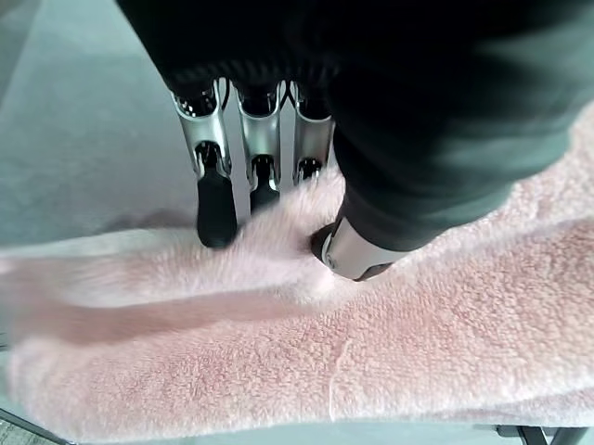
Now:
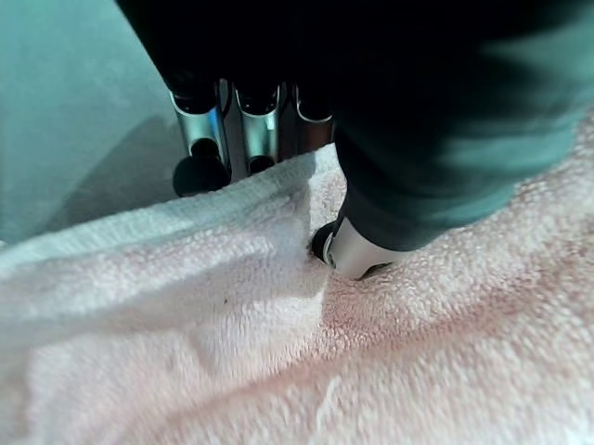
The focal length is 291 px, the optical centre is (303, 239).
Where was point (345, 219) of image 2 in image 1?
on the gripper
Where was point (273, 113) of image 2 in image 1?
moved
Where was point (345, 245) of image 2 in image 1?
moved
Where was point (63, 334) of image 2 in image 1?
[137, 316]
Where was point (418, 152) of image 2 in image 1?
on the gripper
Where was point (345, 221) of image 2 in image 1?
on the gripper
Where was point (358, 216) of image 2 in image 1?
on the gripper
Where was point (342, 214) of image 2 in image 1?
on the gripper
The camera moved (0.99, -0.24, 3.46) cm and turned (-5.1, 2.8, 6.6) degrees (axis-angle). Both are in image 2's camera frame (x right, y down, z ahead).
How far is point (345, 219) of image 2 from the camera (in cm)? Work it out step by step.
Same point in image 1: it moves with the camera, so can't triangulate
Estimated depth ≈ 8.1 cm
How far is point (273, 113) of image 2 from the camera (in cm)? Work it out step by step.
Same point in image 1: it moved, so can't triangulate
Estimated depth ≈ 11.7 cm
